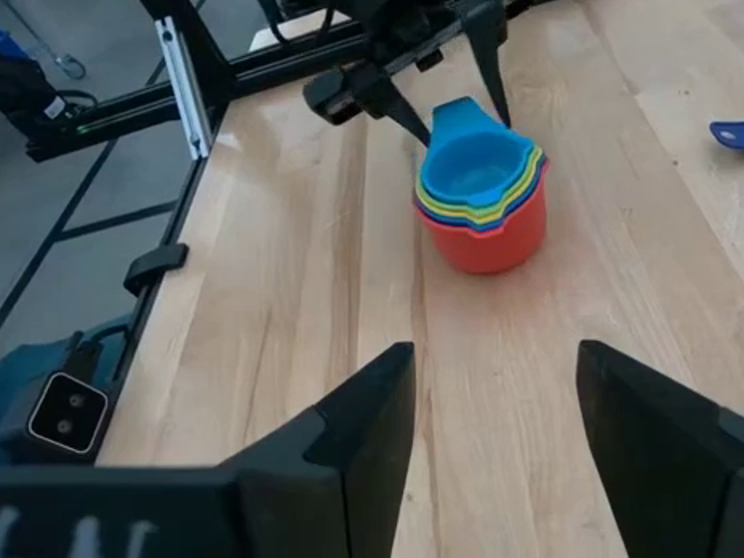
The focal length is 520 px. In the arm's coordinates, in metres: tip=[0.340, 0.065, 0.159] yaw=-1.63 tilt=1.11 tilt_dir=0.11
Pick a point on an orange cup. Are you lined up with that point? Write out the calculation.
Orange cup: at (482, 253)
Where the gripper would land if lowered vertically: (587, 550)
Gap right in the picture ≈ -0.030 m
Gap up in the picture ≈ 0.156 m
Picture right, in the arm's axes = (cos(yaw), sin(yaw)) = (cos(-1.63), sin(-1.63)) = (-0.059, -0.998)
Picture up, in the arm's axes = (-sin(yaw), cos(yaw)) = (0.998, -0.059)
Move = gap right · picture right + gap up · picture up = -0.030 · (-0.059, -0.998) + 0.156 · (0.998, -0.059) = (0.157, 0.021) m
New position = tip + move = (0.340, 0.065) + (0.157, 0.021) = (0.497, 0.086) m
Distance to move = √(0.157² + 0.021²) = 0.158 m
Lined up (within 0.02 m)? 0.158 ≥ 0.02, so no
